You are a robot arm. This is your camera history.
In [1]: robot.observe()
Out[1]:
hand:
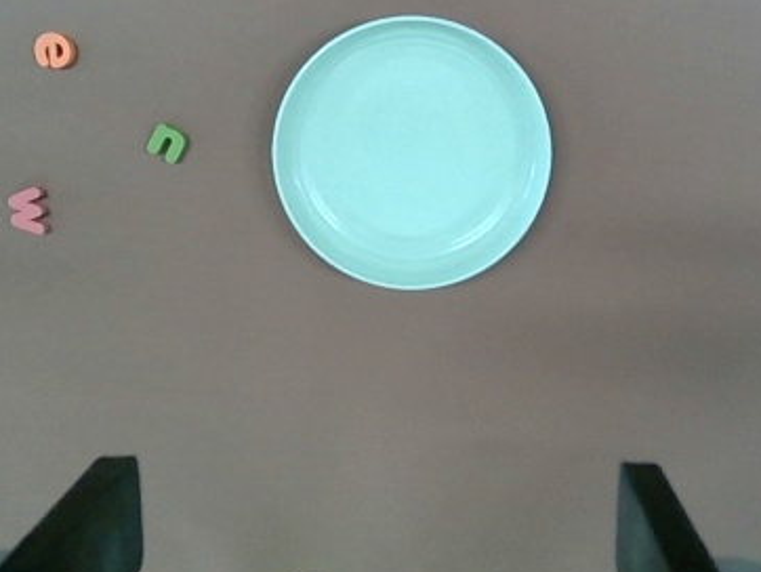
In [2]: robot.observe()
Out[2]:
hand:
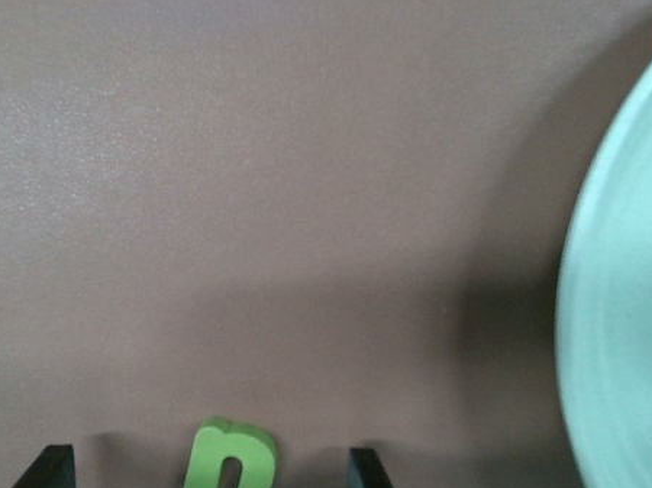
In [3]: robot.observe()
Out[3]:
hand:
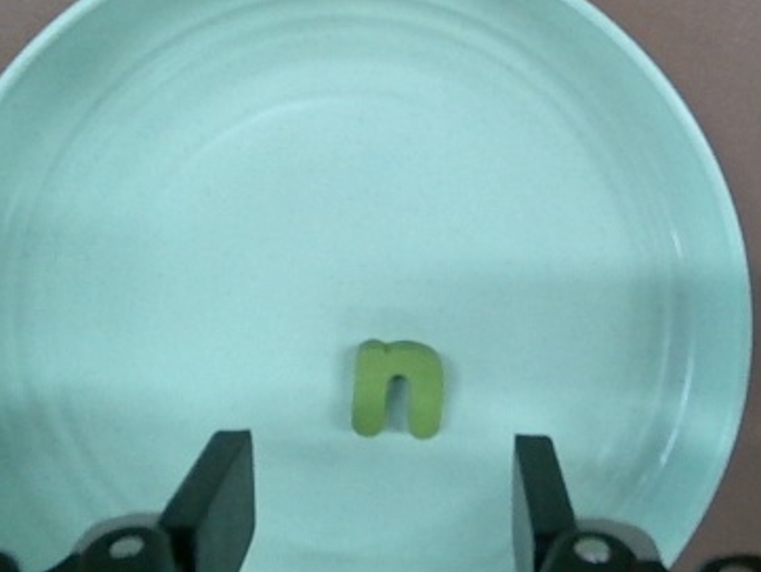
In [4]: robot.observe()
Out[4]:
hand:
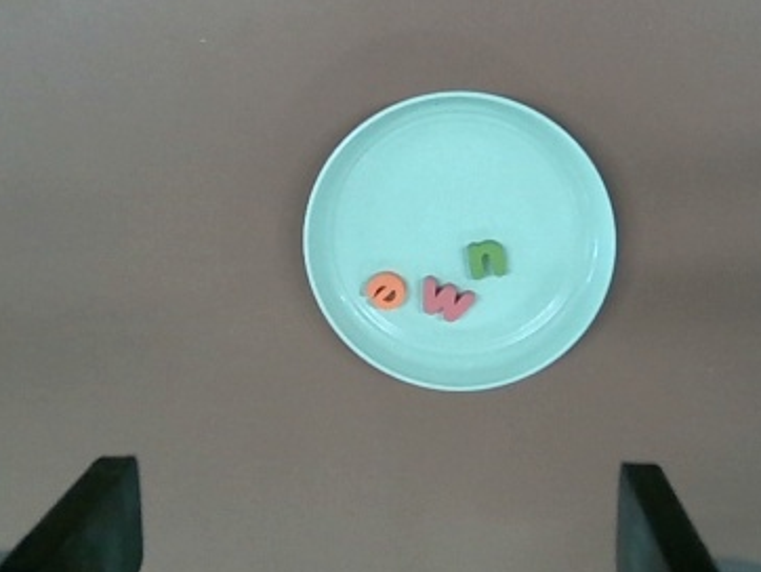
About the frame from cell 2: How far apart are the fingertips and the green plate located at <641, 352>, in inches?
4.6 in
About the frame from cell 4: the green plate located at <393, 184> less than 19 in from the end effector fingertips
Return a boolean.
true
